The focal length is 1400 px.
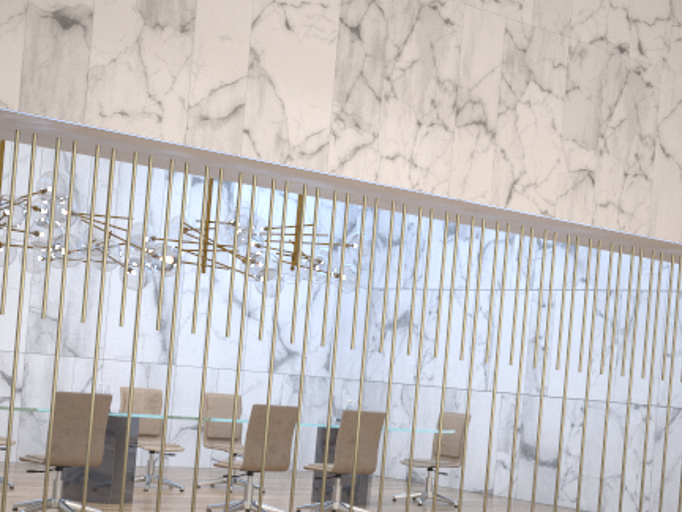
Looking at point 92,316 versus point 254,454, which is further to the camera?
point 92,316

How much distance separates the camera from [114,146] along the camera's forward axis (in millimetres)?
8146

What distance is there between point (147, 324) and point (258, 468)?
5256 millimetres

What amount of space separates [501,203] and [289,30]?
1981 millimetres

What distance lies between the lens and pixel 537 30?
9611mm

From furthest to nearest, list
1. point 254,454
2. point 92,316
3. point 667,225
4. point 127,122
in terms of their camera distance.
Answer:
1. point 92,316
2. point 254,454
3. point 667,225
4. point 127,122

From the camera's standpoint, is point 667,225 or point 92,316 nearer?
point 667,225

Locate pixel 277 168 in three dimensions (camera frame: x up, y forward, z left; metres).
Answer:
(0.52, 8.47, 0.38)

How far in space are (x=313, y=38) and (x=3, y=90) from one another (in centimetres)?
202

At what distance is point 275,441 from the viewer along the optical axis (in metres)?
12.1

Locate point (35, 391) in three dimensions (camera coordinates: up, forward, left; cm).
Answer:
(-154, 1594, 349)

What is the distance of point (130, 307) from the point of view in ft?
54.9

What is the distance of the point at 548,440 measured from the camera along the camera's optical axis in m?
16.2

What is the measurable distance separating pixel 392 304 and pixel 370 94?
10.1m

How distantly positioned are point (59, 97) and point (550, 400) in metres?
10.00

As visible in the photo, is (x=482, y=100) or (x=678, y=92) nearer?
(x=482, y=100)

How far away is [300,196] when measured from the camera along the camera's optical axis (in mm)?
13935

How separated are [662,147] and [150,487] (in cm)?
647

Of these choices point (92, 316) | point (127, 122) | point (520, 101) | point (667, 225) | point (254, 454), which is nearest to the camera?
point (127, 122)

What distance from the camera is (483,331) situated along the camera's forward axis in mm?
17260

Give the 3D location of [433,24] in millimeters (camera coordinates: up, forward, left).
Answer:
(1458, 9020, -587)

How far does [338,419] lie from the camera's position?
14207mm

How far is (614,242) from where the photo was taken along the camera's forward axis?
1089 cm
